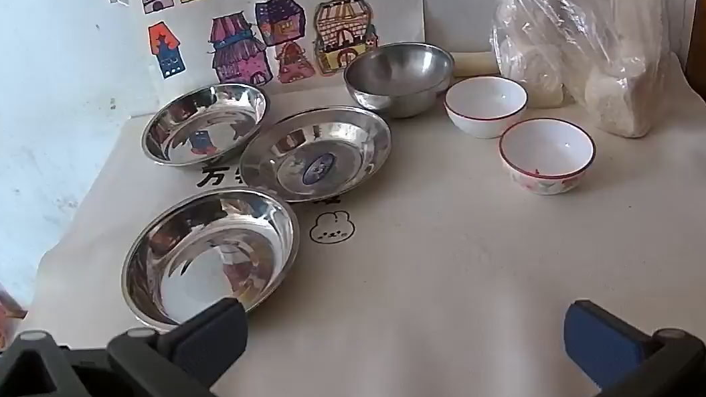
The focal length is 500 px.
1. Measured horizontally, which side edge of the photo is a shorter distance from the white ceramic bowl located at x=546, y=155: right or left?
right
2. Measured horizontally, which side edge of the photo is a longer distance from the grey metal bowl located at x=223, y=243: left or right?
right
